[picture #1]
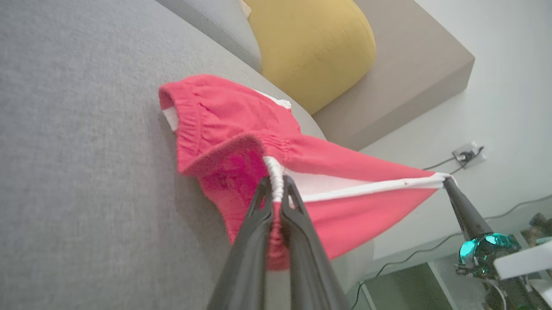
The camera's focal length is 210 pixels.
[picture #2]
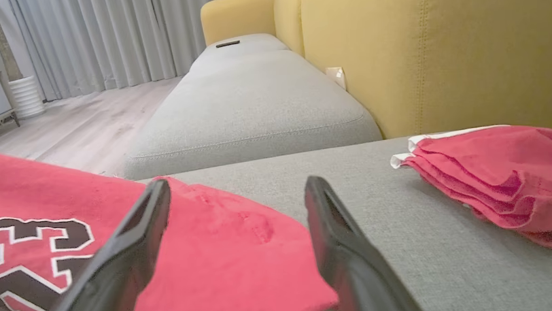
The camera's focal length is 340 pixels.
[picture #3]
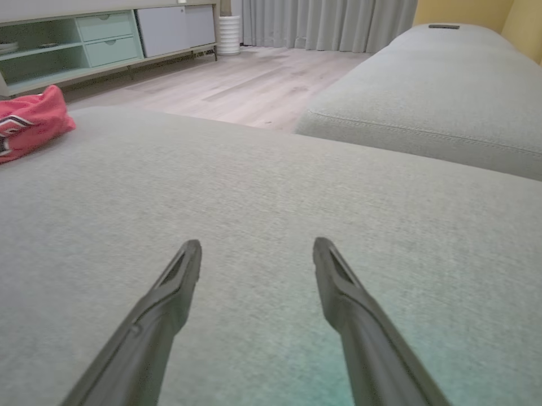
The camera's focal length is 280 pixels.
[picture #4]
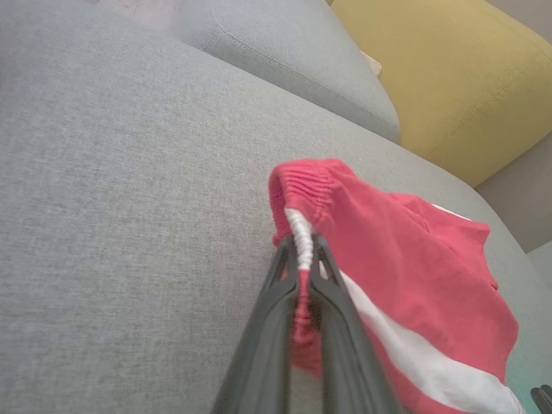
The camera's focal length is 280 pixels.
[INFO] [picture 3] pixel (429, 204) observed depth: 21.6 cm
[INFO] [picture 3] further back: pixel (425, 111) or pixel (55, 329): pixel (425, 111)
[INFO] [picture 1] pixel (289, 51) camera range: 73.0 cm
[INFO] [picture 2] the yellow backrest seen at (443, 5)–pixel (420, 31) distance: 4.7 cm
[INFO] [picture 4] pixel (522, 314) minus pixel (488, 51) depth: -28.2 cm
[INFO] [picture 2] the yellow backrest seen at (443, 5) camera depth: 55.7 cm
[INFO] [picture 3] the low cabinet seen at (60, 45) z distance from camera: 169.9 cm
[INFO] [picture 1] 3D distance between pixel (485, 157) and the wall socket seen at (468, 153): 6.3 cm
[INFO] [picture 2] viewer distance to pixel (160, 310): 19.4 cm
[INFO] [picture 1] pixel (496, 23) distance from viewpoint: 84.5 cm
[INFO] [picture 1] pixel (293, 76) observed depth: 74.4 cm
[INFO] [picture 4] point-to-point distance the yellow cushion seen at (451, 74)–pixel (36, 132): 85.3 cm
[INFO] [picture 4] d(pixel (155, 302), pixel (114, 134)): 11.6 cm
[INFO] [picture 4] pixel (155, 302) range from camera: 14.4 cm
